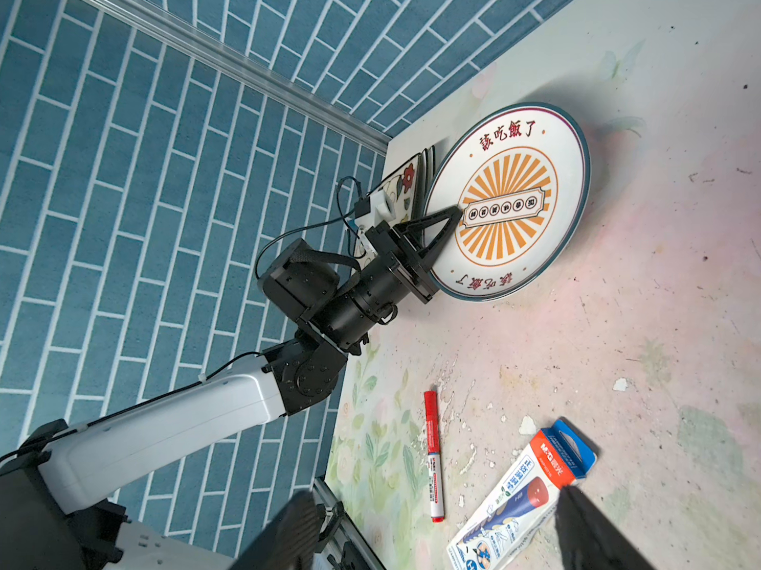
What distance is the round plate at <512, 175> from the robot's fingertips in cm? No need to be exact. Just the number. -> 34
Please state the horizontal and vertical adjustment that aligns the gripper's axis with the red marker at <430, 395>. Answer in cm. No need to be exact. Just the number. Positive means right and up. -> (1, -22)
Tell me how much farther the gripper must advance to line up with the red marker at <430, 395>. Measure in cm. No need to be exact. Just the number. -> 31
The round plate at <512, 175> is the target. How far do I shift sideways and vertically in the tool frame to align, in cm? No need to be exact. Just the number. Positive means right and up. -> (9, 4)
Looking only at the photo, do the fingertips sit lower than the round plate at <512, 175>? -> yes
